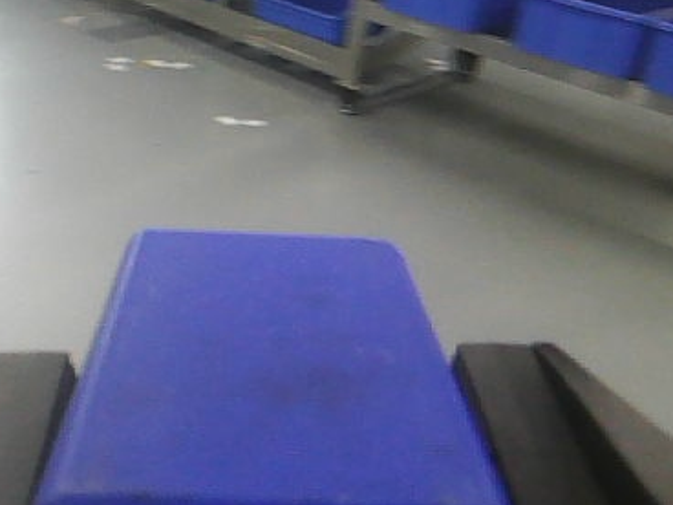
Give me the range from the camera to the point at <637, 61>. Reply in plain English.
Close to 7.6 ft.

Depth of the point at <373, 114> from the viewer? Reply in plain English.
About 9.3 ft.

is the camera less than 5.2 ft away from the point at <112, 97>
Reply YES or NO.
NO.

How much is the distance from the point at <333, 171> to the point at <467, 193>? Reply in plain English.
It comes to 1.5 ft.

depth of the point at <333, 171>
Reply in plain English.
Looks like 8.0 ft.

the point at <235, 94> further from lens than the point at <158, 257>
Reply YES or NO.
YES.

